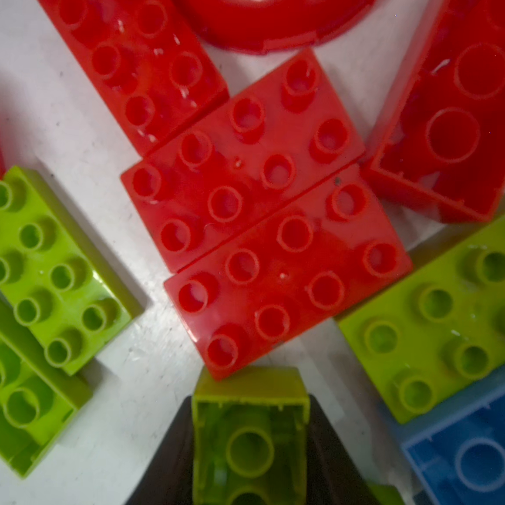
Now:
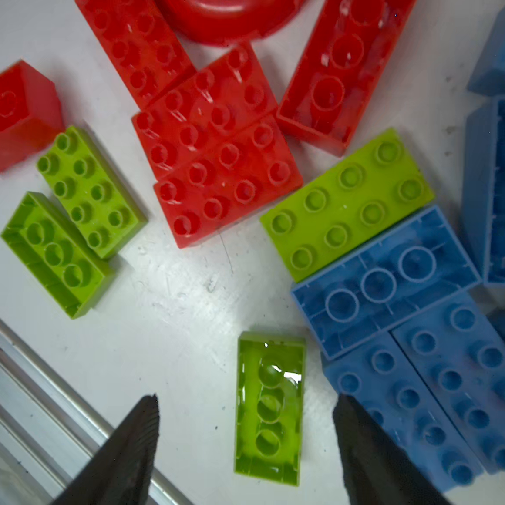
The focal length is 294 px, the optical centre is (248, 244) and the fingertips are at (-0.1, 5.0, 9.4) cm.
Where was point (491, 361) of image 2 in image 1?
out of view
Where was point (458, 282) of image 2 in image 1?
out of view
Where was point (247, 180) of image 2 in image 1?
[329, 272]
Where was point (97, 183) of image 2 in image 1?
[61, 261]
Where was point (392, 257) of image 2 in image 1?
out of view
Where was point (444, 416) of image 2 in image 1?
out of view
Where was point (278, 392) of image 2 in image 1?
out of view
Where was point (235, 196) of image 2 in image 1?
[311, 299]
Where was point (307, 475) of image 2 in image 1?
out of view
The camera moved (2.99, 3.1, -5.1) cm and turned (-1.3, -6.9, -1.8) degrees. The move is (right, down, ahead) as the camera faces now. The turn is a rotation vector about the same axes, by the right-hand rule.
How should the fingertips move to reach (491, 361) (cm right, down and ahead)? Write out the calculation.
In image 1: out of view, so can't triangulate
Depth ≈ 11.0 cm
Right of the camera ≈ 9.2 cm
Down from the camera ≈ 4.1 cm
From the fingertips = (right, down, depth) - fingertips = (9.2, 4.1, 11.0) - (-0.1, 5.0, 9.4) = (9.3, -0.9, 1.6) cm
If I closed now, would that point be between the fingertips? no
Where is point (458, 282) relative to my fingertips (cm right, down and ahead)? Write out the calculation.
In image 1: out of view, so can't triangulate
Depth ≈ 11.2 cm
Right of the camera ≈ 8.1 cm
Down from the camera ≈ 1.3 cm
From the fingertips = (right, down, depth) - fingertips = (8.1, 1.3, 11.2) - (-0.1, 5.0, 9.4) = (8.2, -3.7, 1.8) cm
If I closed now, would that point be between the fingertips? no
